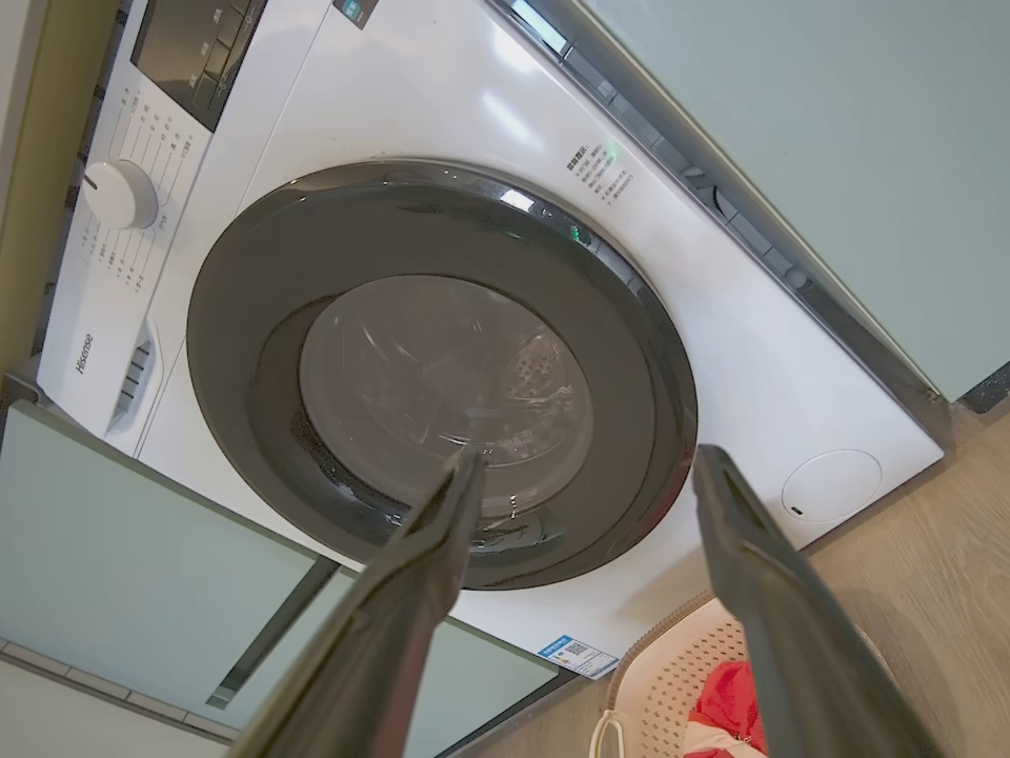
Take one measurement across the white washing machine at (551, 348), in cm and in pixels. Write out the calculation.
Actual size ≈ 84.5 cm
Edges: (95, 130), (869, 501)
Size in pixels = √((869 − 95)² + (501 − 130)²) = 858 px
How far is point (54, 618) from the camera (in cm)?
71.0
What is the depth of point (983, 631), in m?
0.473
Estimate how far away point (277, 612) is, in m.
0.706
